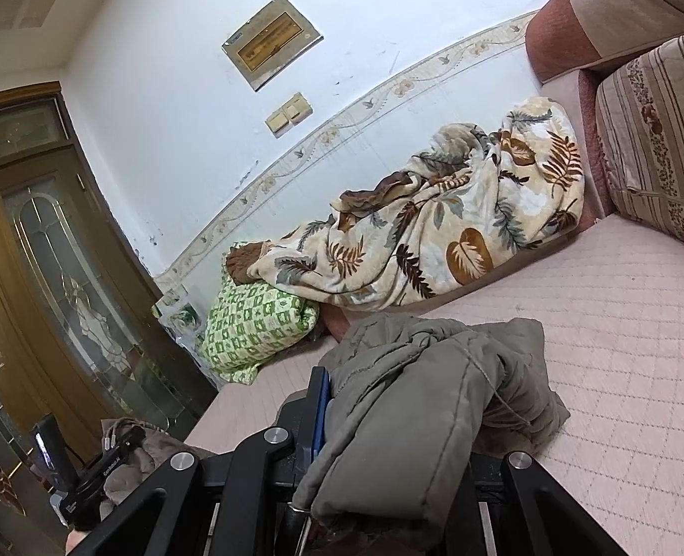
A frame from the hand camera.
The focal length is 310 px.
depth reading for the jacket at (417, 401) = 7.5 cm
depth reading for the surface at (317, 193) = 106.7 cm
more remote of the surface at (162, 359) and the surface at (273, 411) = The surface at (162, 359)
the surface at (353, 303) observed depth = 78.7 cm
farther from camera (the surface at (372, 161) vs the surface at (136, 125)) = The surface at (136, 125)
